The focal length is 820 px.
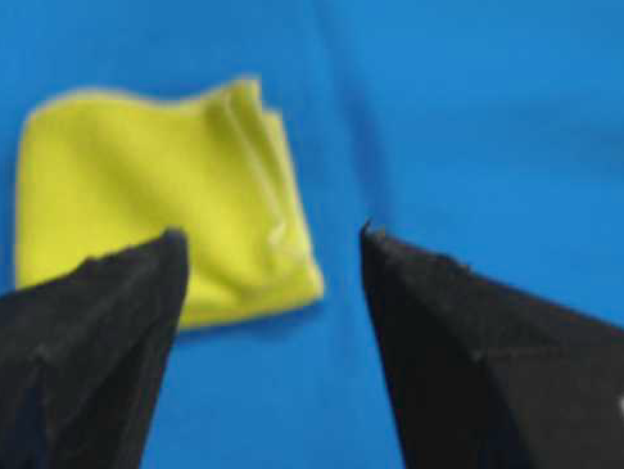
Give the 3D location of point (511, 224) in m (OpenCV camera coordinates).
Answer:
(0.103, -0.005, 0.428)

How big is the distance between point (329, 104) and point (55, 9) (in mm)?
205

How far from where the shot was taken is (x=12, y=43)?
20.34 inches

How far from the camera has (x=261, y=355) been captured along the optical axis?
38.5 centimetres

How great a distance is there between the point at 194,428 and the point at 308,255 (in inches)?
3.82

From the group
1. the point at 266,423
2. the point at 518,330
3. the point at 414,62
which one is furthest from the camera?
the point at 414,62

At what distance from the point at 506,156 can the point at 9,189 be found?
10.75 inches

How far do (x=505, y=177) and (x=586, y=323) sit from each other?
1.193ft

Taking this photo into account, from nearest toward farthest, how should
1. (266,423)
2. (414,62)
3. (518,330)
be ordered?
(518,330) < (266,423) < (414,62)

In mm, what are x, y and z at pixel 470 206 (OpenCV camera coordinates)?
(83, -15, 435)

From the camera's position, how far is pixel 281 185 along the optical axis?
422 millimetres

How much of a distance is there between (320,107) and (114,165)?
128 millimetres

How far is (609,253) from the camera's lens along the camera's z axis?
0.417 m

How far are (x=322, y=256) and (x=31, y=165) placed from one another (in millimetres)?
160

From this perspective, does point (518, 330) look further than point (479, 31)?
No

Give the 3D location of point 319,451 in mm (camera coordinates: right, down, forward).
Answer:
(3, 95, 360)

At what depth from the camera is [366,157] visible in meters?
0.454

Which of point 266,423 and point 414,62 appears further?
point 414,62

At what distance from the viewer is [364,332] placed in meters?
0.391

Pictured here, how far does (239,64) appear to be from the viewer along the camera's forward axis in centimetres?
50.3

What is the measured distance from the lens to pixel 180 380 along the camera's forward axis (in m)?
0.377

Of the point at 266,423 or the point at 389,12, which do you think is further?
the point at 389,12

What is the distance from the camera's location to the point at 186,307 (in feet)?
1.269
